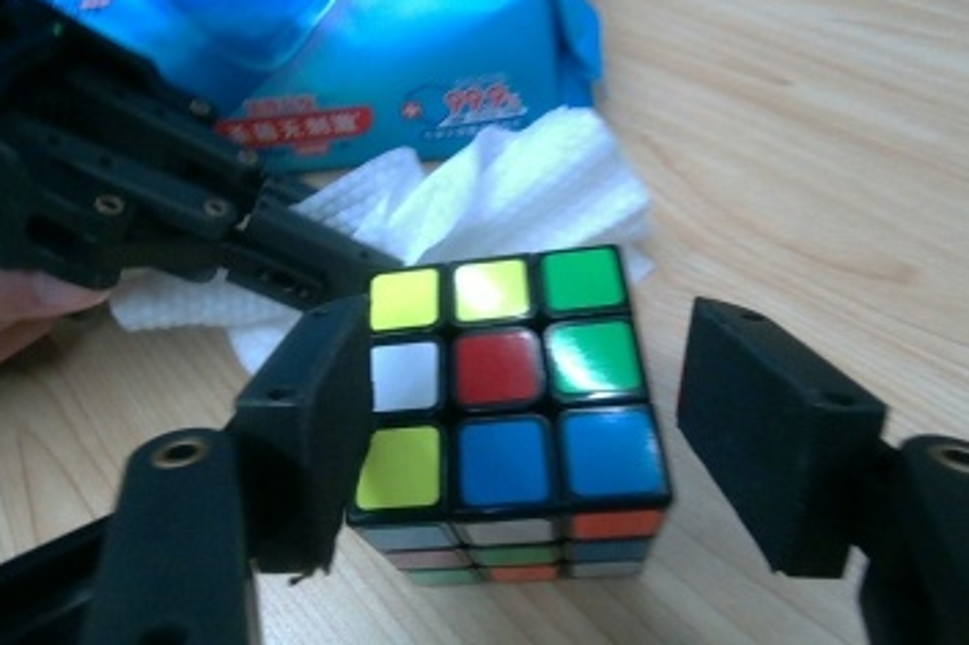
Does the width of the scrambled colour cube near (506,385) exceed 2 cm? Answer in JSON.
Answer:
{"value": true}
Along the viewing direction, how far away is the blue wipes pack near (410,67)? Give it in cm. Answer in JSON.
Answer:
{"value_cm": 19.3}
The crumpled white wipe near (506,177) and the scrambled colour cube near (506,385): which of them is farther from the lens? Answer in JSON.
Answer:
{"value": "crumpled white wipe"}
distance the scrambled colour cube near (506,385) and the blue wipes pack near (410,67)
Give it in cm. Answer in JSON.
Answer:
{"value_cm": 13.8}
